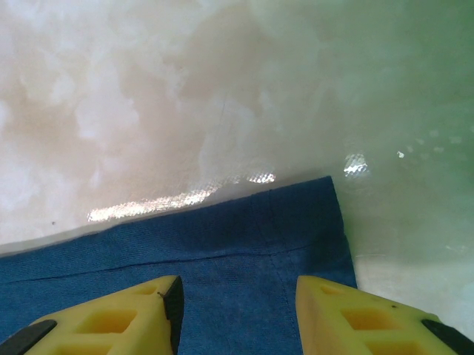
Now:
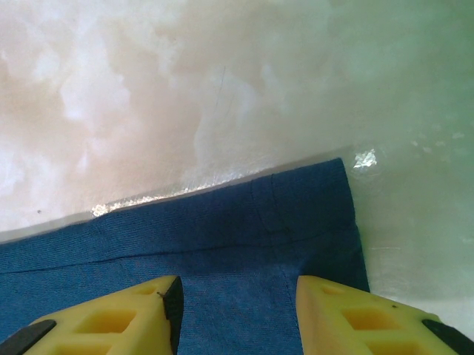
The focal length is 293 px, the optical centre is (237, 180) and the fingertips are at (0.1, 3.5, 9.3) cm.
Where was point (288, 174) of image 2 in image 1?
[284, 190]
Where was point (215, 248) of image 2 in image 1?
[218, 257]
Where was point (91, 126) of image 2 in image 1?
[103, 145]
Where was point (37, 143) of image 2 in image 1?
[52, 160]
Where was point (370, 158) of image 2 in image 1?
[358, 173]
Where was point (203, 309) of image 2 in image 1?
[207, 312]
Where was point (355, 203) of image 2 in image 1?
[344, 215]
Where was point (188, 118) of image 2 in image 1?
[193, 138]
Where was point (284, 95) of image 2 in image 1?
[279, 118]
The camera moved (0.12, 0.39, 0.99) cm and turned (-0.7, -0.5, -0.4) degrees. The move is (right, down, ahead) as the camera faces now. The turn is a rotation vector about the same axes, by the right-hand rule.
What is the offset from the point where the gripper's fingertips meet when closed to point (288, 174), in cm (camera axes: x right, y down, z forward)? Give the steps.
Same point in image 1: (284, 190)
Lens distortion: small
With the camera's turn undone = (284, 190) rotated by (0.7, 0.5, 0.4) degrees = (287, 187)
Parallax in y = 187 − 174 = 13 px
Pixels from centre = 187 − 180 = 7 px
Depth = (focal length × move down − pixels from centre × move ahead) ÷ parallax = (293 × 0.39 − 7 × 0.99) ÷ 13 = (114.27 − 6.93) ÷ 13 = 107.34 ÷ 13 = 8.3 cm
Right of the camera = (x − centre x) × depth ÷ focal length = (288 − 237) × 8.3 ÷ 293 = 1.4 cm
Down from the camera = (y − centre y) × depth ÷ focal length = (174 − 180) × 8.3 ÷ 293 = -0.2 cm
From the fingertips = (right, down, depth) − fingertips = (1.4, -0.2, 8.3) − (0.1, 3.5, 9.3) = (1.3, -3.7, -1.0) cm
Would the fingertips close on that exact spot? no
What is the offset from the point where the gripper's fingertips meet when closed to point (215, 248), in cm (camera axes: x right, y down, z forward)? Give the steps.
Same point in image 1: (218, 257)
Lens distortion: small
With the camera's turn undone = (218, 257) rotated by (0.7, 0.5, 0.4) degrees = (220, 253)
Parallax in x = 220 − 215 = 5 px, too small to triangulate
Estimated depth ≈ 9.9 cm
Right of the camera = (x − centre x) × depth ÷ focal length = (215 − 237) × 9.9 ÷ 293 = -0.7 cm
Down from the camera = (y − centre y) × depth ÷ focal length = (248 − 180) × 9.9 ÷ 293 = 2.3 cm
From the fingertips = (right, down, depth) − fingertips = (-0.7, 2.3, 9.9) − (0.1, 3.5, 9.3) = (-0.8, -1.2, 0.6) cm
Would the fingertips close on that exact spot? maybe
